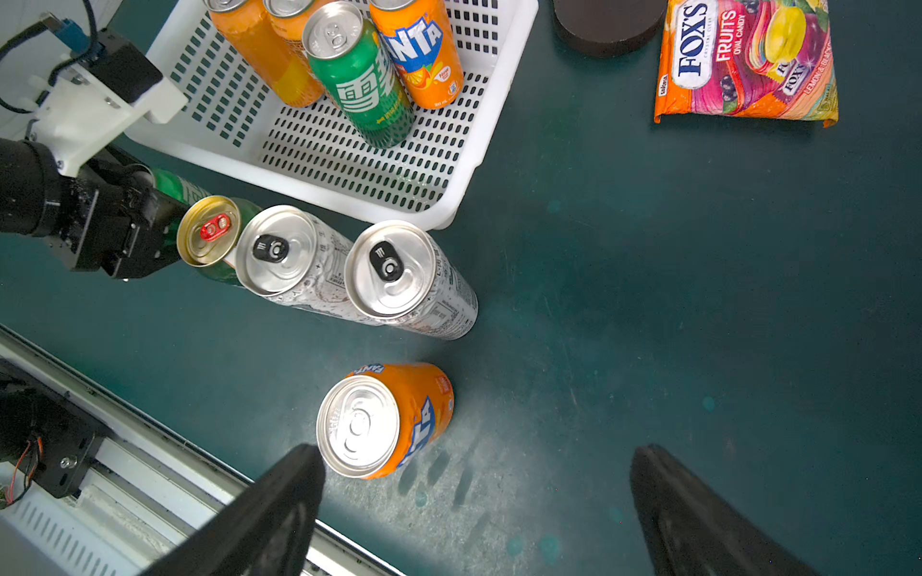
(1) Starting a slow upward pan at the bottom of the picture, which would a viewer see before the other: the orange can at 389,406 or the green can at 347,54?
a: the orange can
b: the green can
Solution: a: the orange can
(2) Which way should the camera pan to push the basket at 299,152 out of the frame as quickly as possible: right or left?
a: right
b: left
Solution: a: right
